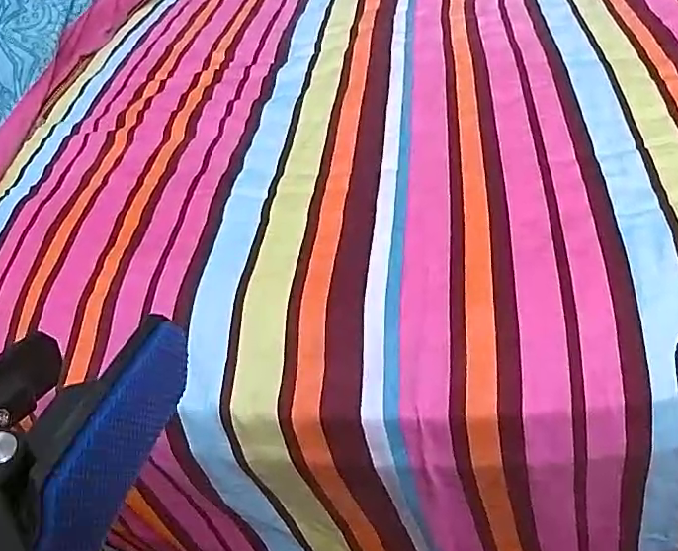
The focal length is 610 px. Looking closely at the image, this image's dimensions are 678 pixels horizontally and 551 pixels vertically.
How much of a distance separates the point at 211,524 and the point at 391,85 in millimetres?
382

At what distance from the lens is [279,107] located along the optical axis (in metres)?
0.516

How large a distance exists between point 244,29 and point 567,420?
55.9 cm

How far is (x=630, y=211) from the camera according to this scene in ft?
1.113

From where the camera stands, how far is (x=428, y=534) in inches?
14.03

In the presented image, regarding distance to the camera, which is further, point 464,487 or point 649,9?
point 649,9

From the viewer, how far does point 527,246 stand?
0.344m

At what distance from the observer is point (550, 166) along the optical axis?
384 millimetres

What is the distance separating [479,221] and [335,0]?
15.86 inches

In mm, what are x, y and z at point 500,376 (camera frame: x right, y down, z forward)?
(81, 54, 303)

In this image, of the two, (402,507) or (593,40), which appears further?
(593,40)

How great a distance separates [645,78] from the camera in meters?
0.419

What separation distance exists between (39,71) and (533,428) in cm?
66.6

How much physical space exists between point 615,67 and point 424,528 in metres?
0.380

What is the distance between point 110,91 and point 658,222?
0.577 m

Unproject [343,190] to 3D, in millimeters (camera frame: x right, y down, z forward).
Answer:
(3, -59, 423)

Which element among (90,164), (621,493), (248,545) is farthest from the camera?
(90,164)

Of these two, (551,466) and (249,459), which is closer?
(551,466)

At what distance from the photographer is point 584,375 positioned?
0.289 m

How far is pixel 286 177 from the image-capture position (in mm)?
447

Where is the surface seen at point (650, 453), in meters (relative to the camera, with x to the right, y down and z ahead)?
(0.156, 0.100, 0.279)

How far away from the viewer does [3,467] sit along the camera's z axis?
0.073 meters

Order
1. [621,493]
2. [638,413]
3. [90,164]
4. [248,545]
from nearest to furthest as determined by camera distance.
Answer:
[638,413], [621,493], [248,545], [90,164]
